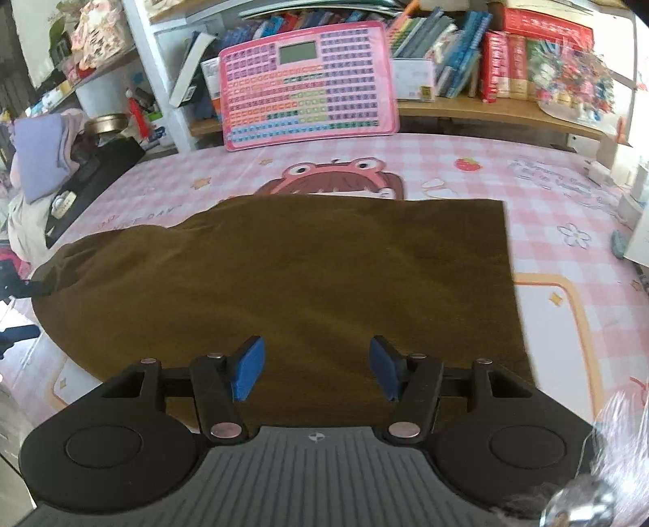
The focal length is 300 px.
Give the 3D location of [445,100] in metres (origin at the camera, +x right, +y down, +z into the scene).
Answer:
(0.231, -0.304, 0.441)

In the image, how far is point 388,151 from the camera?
40.8 cm

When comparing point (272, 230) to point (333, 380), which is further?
point (272, 230)

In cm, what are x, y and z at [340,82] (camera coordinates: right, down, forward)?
(4.1, -31.1, 43.0)

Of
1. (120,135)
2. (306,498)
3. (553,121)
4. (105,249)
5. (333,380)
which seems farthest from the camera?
(120,135)

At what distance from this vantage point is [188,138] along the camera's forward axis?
0.583m

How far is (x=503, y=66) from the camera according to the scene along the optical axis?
1.255 ft

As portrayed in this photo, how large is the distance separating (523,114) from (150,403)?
599 mm

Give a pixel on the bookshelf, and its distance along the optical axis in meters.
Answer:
[507,110], 0.400 meters

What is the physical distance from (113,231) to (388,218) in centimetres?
34.2

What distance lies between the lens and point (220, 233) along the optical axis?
0.984ft

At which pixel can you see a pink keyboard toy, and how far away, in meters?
(308,85), 0.443 meters

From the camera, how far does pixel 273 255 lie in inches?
10.53

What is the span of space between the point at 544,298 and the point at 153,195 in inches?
22.56

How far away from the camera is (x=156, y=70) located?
45.5 cm

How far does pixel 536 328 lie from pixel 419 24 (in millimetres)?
505

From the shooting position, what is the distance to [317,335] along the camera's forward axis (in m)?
0.211

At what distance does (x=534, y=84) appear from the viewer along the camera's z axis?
0.401m

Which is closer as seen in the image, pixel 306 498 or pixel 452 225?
pixel 306 498
